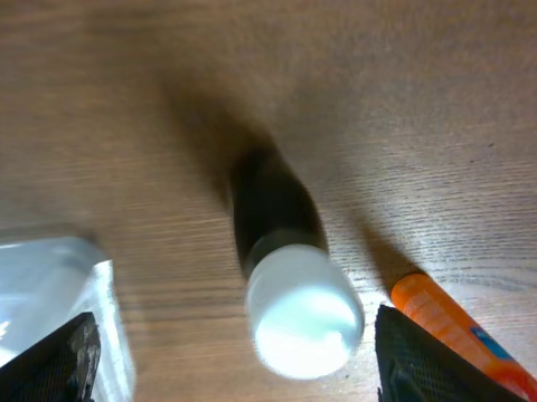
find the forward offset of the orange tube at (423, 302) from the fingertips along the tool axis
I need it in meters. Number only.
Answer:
0.084
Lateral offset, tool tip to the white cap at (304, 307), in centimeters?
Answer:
right by 2.1
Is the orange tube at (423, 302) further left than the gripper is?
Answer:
Nope
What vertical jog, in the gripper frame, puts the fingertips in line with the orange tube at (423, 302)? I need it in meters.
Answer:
down by 0.060
